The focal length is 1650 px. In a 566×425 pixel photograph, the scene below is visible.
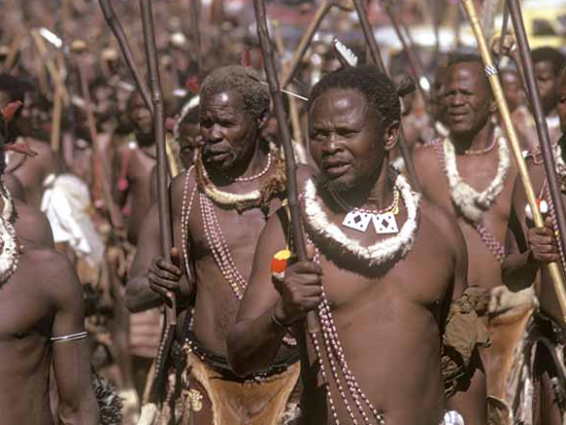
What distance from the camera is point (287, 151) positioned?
4698mm

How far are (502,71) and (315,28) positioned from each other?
2.98m

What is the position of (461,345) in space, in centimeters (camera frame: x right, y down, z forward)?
(55, 41, 508)

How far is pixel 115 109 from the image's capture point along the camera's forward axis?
1220 centimetres

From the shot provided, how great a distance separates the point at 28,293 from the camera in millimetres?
4715

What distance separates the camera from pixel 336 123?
4.91m

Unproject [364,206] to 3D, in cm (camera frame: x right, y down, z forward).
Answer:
(25, -2, 502)

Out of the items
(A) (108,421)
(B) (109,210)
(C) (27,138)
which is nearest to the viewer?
(A) (108,421)

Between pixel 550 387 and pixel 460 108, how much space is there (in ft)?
5.53

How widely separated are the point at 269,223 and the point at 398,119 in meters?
0.52

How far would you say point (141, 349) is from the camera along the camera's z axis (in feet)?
30.2

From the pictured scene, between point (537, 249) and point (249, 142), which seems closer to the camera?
point (537, 249)

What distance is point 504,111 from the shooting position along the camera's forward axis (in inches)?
213

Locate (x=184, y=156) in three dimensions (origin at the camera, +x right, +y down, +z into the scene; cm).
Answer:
(-49, -28, 819)

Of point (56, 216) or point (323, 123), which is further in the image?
point (56, 216)

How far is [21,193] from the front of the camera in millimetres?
7459

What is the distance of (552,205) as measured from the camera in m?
5.23

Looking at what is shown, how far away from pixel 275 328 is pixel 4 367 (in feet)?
2.56

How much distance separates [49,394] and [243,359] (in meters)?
0.59

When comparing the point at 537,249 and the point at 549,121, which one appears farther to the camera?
the point at 549,121

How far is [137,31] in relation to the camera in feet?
97.6

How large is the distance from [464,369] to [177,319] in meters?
1.71

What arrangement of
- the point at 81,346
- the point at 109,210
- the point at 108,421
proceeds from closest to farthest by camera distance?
the point at 81,346, the point at 108,421, the point at 109,210
